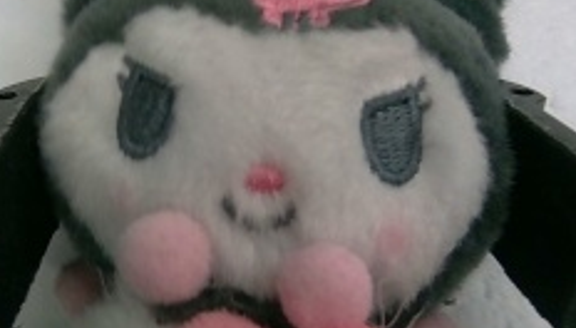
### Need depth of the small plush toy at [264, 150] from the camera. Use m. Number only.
0.067

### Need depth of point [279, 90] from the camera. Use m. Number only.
0.070

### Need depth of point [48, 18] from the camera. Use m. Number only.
0.117

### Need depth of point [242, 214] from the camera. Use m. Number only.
0.067

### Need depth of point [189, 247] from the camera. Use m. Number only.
0.064

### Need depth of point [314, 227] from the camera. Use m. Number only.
0.067

